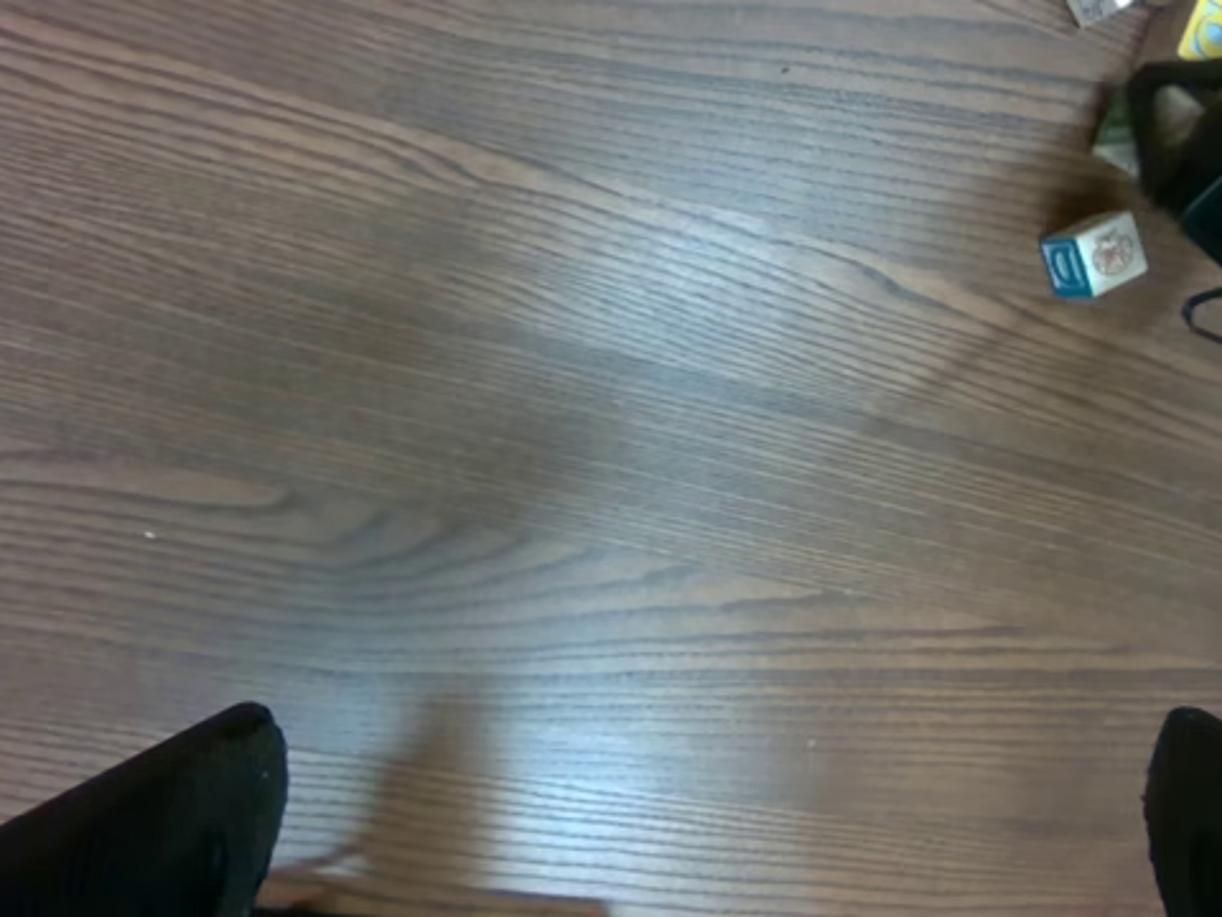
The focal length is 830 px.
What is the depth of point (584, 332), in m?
0.37
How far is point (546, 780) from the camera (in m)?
0.41
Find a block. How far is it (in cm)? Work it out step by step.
Location: (1093, 253)
Endpoints: (1083, 223), (1106, 291)
Apparent size = √((1106 − 1083)² + (291 − 223)²) = 72 px
Physical size ≈ 3.3 cm
Distance from the camera = focal length × physical size ÷ apparent size = 830 × 3.3 ÷ 72 = 38.0 cm
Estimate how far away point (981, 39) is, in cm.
37.8
